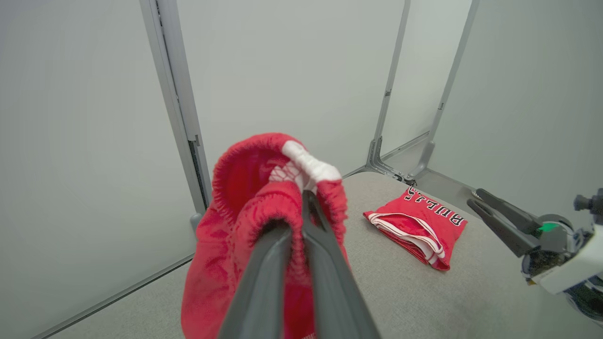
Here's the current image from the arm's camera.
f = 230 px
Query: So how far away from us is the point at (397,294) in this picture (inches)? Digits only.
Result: 16.2
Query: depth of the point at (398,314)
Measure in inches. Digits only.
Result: 15.0
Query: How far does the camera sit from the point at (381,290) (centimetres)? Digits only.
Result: 41.4
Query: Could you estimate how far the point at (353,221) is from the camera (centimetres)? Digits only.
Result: 55.8
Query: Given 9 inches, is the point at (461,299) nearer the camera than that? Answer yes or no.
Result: no
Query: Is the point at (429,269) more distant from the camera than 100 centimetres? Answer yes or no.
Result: no
